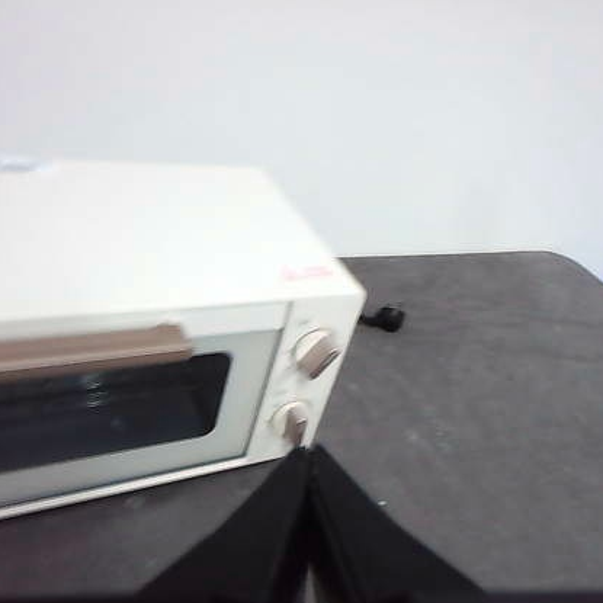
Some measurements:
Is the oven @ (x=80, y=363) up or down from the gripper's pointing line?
down
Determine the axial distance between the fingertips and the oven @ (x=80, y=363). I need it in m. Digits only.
0.248
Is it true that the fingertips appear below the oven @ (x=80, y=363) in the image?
yes
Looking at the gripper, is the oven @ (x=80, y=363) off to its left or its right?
left
